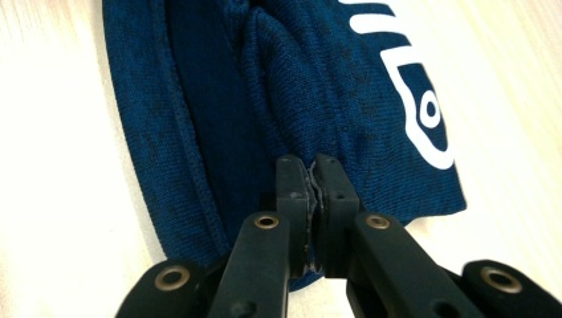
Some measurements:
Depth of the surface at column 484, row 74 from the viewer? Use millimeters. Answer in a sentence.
The surface at column 484, row 74 sits 250 millimeters from the camera.
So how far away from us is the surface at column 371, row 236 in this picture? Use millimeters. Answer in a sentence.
The surface at column 371, row 236 has a depth from the camera of 66 millimeters.
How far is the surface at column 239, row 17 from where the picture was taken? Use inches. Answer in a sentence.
The z-distance from the camera to the surface at column 239, row 17 is 4.7 inches.
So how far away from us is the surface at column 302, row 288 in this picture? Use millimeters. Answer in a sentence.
The distance between the lens and the surface at column 302, row 288 is 151 millimeters.
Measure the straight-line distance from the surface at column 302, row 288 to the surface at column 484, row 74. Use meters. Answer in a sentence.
A straight line from the surface at column 302, row 288 to the surface at column 484, row 74 would be 0.240 meters long.
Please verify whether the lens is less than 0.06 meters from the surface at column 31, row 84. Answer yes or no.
no
